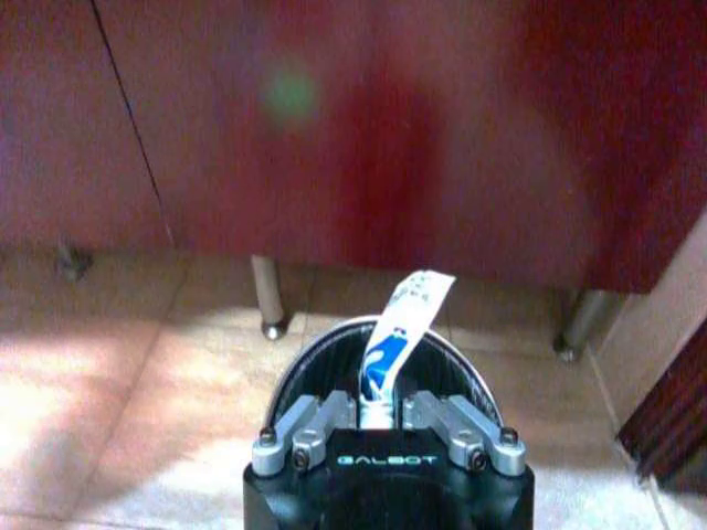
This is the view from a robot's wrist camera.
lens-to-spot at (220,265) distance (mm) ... 837
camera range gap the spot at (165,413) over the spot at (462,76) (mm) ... 217
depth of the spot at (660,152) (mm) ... 431
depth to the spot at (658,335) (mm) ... 542
